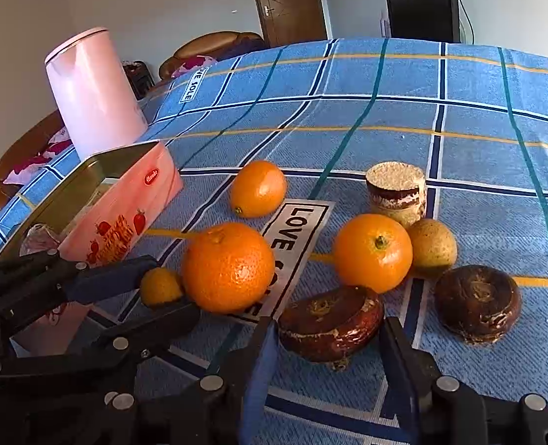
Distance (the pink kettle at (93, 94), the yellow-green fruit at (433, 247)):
19.3 inches.
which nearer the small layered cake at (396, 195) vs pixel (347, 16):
The small layered cake at (396, 195).
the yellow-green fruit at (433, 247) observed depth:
4.8 inches.
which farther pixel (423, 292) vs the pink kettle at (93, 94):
The pink kettle at (93, 94).
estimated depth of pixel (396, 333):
3.6 inches.
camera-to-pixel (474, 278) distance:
4.0 inches.
